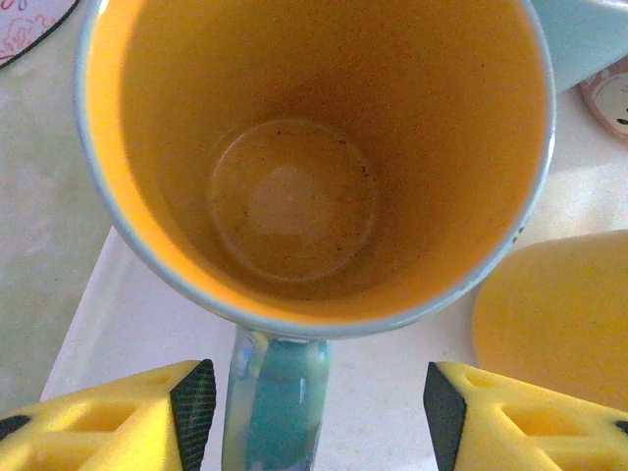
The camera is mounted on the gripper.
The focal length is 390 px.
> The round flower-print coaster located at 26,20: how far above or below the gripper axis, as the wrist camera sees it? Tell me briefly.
Around 7.3 cm up, I think.
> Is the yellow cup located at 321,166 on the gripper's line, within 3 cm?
yes
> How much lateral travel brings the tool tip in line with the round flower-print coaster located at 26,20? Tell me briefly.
Best guess: 13.5 cm left.
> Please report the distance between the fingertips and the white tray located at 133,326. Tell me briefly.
10.6 cm away.
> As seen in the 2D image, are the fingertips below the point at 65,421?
No.
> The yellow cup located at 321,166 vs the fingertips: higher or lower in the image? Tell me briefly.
In the image, the yellow cup located at 321,166 appears higher than the fingertips.
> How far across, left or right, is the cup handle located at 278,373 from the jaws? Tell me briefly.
0.7 cm left or so.
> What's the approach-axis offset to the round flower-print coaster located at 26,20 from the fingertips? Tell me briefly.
13.0 cm more.
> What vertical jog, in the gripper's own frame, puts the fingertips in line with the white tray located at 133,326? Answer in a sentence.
Move the gripper 4.3 cm down.
